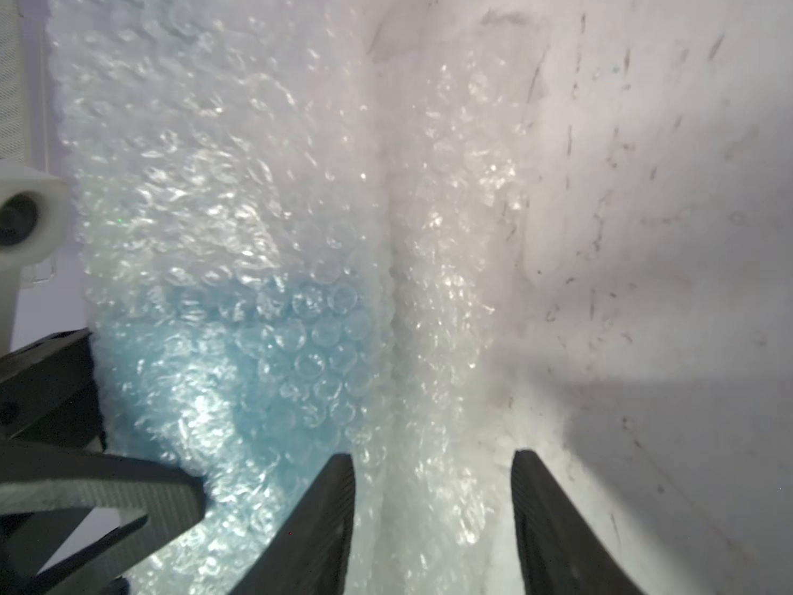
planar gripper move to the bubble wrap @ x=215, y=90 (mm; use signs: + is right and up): (-60, 84)
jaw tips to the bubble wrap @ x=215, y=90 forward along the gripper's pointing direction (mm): 46
